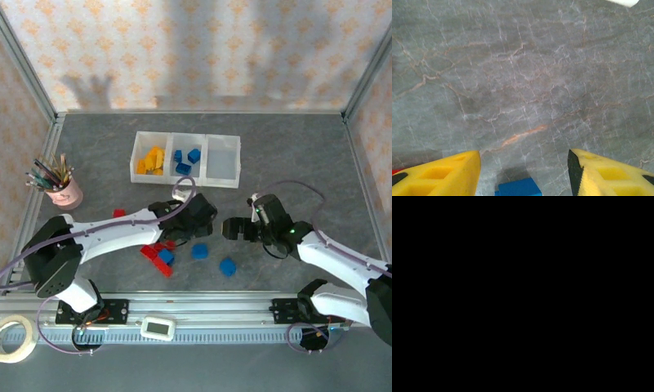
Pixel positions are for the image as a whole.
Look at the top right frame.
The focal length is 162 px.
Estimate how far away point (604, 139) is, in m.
0.207
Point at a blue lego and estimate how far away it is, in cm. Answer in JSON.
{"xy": [517, 189], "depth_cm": 16.0}
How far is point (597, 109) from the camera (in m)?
0.204
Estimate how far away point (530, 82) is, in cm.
18.2
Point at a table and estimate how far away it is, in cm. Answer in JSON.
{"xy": [523, 81], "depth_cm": 18.0}
